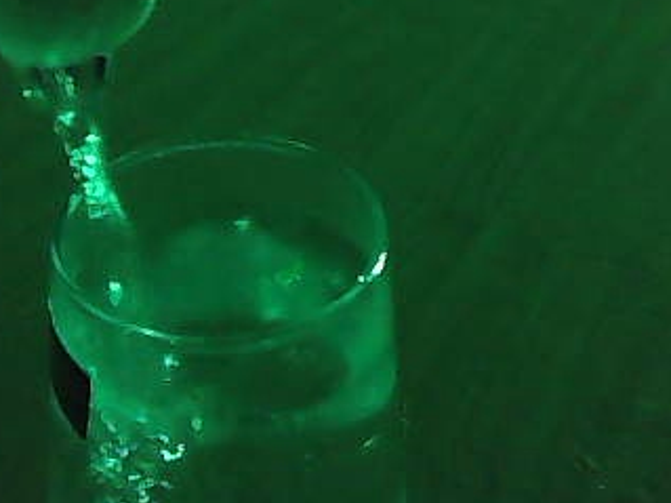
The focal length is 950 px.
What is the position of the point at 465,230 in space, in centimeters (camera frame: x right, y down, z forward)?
(7.1, -1.2, 52.5)

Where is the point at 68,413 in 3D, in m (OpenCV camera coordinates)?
(-0.047, 0.028, 0.170)

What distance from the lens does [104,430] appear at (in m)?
0.17

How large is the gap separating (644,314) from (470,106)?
201 mm

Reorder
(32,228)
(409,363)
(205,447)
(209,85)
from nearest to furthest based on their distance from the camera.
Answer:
(205,447), (409,363), (32,228), (209,85)

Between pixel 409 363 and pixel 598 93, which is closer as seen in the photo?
pixel 409 363

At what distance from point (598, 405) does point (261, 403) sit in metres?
0.30

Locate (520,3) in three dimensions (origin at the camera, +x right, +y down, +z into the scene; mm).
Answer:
(143, -192, 735)

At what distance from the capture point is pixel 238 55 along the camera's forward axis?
2.173 ft

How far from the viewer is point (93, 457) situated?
17.3cm

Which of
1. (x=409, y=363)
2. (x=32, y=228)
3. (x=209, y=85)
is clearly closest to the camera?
(x=409, y=363)

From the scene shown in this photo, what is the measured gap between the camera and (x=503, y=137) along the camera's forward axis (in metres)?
0.59

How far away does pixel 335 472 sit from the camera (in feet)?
0.61

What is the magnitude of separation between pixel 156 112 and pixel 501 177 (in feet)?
0.73

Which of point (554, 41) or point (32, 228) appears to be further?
point (554, 41)

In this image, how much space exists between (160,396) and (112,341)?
0.043ft

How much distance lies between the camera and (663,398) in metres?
0.44

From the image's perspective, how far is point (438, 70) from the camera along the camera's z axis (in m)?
0.65

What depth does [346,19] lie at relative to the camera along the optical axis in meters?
0.71

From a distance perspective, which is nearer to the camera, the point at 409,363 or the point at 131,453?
the point at 131,453

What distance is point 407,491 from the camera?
0.40m

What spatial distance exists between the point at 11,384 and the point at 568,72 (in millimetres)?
419

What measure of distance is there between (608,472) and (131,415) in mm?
293
